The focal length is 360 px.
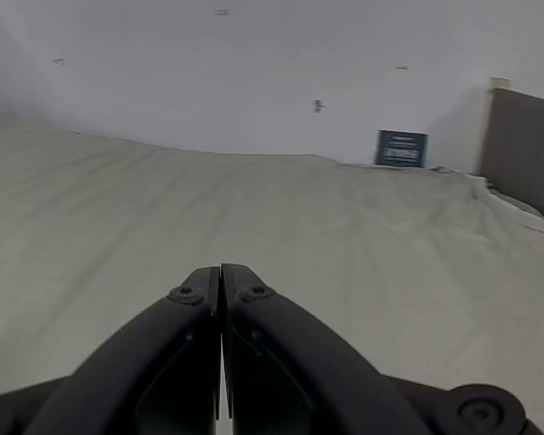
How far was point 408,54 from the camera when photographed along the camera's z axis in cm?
104.5

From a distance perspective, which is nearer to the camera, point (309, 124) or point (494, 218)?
point (494, 218)

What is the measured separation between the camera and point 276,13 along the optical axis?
100.6cm

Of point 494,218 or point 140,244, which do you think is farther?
point 494,218

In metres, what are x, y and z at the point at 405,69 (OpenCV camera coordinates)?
(0.449, -0.456, 1.066)

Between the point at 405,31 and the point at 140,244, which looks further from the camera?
the point at 405,31

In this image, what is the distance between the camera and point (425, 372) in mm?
427

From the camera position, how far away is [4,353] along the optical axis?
0.348m

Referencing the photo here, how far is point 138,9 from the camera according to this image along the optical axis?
39.87 inches

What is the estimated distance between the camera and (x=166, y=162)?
3.289ft

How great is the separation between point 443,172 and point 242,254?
2.597 ft

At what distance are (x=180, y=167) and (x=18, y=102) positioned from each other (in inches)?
33.98

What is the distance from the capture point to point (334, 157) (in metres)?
1.207

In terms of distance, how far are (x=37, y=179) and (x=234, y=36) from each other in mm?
741

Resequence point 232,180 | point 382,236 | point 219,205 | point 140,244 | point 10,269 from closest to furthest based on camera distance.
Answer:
1. point 10,269
2. point 140,244
3. point 382,236
4. point 219,205
5. point 232,180

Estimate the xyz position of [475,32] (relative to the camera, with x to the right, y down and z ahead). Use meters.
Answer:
(0.711, -0.563, 0.992)

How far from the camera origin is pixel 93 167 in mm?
883

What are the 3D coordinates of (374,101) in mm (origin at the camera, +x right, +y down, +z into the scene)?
(343, -363, 1120)

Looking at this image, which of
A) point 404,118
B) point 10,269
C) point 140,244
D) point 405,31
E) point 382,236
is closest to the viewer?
point 10,269

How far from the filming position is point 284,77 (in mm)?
1099

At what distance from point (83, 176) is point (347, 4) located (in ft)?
3.072

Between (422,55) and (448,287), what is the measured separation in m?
0.812

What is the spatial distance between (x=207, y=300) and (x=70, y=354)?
395 millimetres
